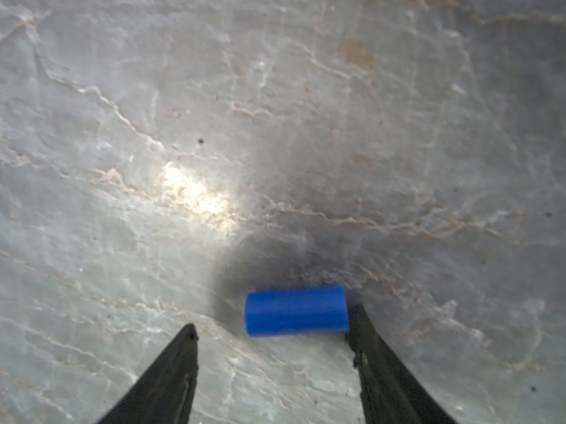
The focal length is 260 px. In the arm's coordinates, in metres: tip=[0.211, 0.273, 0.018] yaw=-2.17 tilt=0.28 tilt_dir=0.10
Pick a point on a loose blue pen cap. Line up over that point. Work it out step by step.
Loose blue pen cap: pixel (296, 311)
Spot straight below the gripper: (277, 323)
Error right in the picture ≈ 0.008 m
Error up in the picture ≈ 0.014 m
Picture right, in the arm's axes = (cos(yaw), sin(yaw)) = (cos(-2.17), sin(-2.17)) = (-0.564, -0.826)
Picture up, in the arm's axes = (-sin(yaw), cos(yaw)) = (0.826, -0.564)
Move = error right × picture right + error up × picture up = 0.008 × (-0.564, -0.826) + 0.014 × (0.826, -0.564) = (0.007, -0.015) m
Target = tip + move = (0.211, 0.273) + (0.007, -0.015) = (0.218, 0.258) m
Distance to move = √(0.007² + (-0.015)²) = 0.017 m
Lined up already (within 0.02 m)? 0.017 < 0.02, so yes
